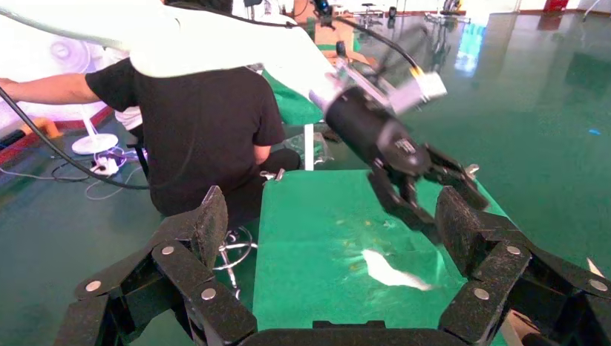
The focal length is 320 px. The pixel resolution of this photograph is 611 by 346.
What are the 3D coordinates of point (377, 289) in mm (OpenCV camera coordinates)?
(130, 210, 580)

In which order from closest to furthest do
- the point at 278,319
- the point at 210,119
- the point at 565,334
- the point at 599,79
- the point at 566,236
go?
the point at 565,334, the point at 278,319, the point at 210,119, the point at 566,236, the point at 599,79

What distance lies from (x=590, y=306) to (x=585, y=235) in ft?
5.033

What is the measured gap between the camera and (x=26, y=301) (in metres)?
0.999

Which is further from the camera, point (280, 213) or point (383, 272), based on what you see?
point (280, 213)

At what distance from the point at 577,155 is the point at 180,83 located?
192.4cm

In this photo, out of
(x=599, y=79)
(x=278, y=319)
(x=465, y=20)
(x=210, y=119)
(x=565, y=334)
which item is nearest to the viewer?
(x=565, y=334)

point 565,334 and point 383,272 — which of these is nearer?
point 565,334

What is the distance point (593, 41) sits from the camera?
3.117m

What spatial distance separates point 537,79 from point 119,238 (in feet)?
9.953

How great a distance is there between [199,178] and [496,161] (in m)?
1.440

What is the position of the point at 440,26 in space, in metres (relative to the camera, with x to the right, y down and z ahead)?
(1.462, -1.587, 3.476)

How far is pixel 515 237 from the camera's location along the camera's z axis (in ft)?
0.342

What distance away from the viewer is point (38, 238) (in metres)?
1.225

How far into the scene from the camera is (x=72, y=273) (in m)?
1.087

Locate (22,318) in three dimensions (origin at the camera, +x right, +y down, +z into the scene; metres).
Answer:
(-0.833, 0.428, 0.952)

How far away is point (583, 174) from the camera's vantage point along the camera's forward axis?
150.9 cm

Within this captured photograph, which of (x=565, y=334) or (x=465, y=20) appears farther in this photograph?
(x=465, y=20)

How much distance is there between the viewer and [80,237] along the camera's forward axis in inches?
48.47

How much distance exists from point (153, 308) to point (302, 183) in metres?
0.757

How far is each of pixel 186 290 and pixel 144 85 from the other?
77.0 cm

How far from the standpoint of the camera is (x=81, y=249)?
1.178 m

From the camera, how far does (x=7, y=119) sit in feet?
5.972
